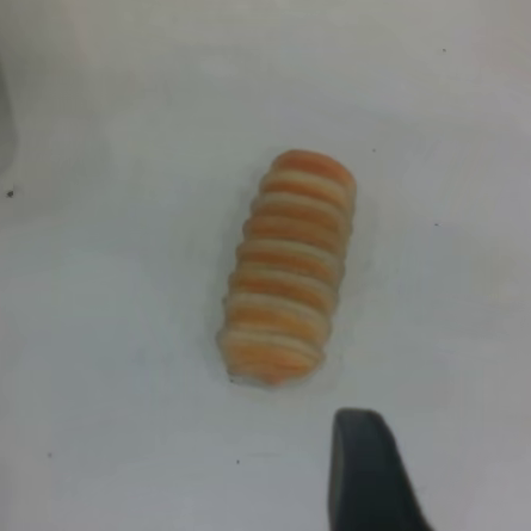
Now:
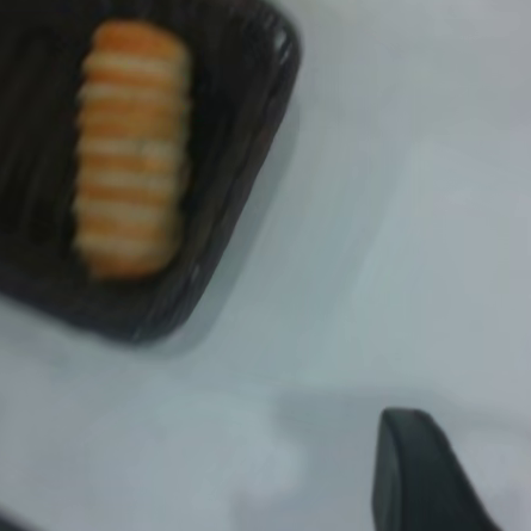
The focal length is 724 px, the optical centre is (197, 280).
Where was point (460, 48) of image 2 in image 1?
[238, 43]
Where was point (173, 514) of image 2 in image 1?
[78, 521]
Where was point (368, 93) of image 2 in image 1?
[170, 94]
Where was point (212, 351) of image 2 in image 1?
[83, 349]
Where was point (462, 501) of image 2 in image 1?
on the gripper
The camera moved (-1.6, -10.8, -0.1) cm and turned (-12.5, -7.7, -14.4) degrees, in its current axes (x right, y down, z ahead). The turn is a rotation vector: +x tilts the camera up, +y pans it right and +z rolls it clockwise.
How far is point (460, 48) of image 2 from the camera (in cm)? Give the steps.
In image 1: (238, 43)
Lens distortion: small
Without the rotation = (238, 43) rotated by (12.5, 7.7, 14.4) degrees = (433, -121)
Parallax in y = -121 − 48 = -169 px
Pixels from centre = -121 − 280 = -401 px
Depth = (focal length × move down − pixels from centre × move ahead) / parallax = (724 × (-10.8) − (-401) × (-0.1)) / (-169) = (-7819.2 − 40.1) / (-169) = -7859.3 / (-169) = 46.5 cm
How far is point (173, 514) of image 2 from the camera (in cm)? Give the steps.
In image 1: (78, 521)
Lens distortion: small
Without the rotation = (78, 521) rotated by (12.5, 7.7, 14.4) degrees = (145, 331)
Parallax in y = 331 − 514 = -183 px
Pixels from centre = 331 − 280 = 51 px
Depth = (focal length × move down − pixels from centre × move ahead) / parallax = (724 × (-10.8) − 51 × (-0.1)) / (-183) = (-7819.2 − (-5.1)) / (-183) = -7814.1 / (-183) = 42.7 cm
